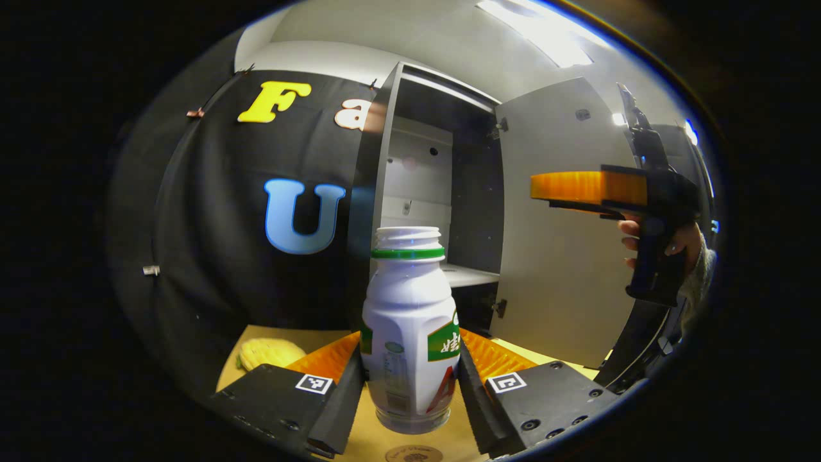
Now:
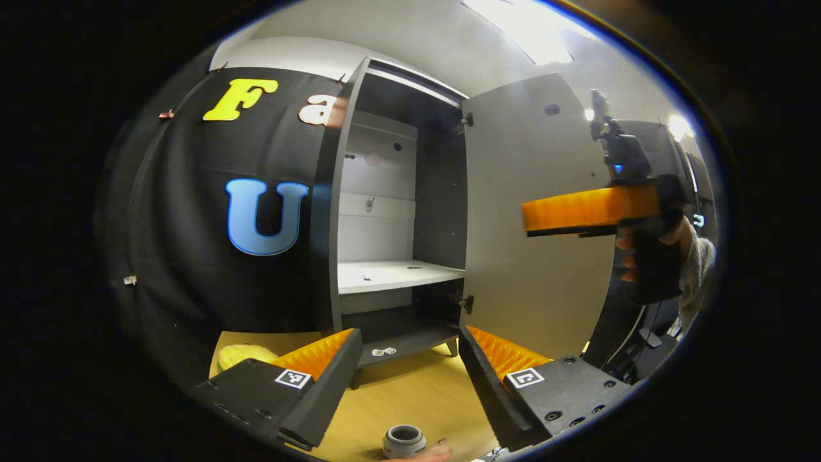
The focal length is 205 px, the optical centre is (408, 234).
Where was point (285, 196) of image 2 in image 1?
[323, 197]
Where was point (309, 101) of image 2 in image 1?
[344, 106]
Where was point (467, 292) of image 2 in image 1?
[501, 297]
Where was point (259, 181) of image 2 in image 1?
[297, 182]
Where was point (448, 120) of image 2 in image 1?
[482, 125]
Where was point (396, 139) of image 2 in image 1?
[432, 144]
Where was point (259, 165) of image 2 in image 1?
[297, 166]
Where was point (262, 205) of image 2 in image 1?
[299, 204]
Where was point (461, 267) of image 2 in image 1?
[496, 271]
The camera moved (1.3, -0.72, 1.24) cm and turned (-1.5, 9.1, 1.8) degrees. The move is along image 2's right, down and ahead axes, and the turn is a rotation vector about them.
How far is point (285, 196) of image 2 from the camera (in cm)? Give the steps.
In image 1: (323, 197)
Lens distortion: too large to triangulate
Depth ≈ 65.8 cm
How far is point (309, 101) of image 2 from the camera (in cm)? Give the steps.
In image 1: (344, 106)
Lens distortion: too large to triangulate
Depth ≈ 68.6 cm
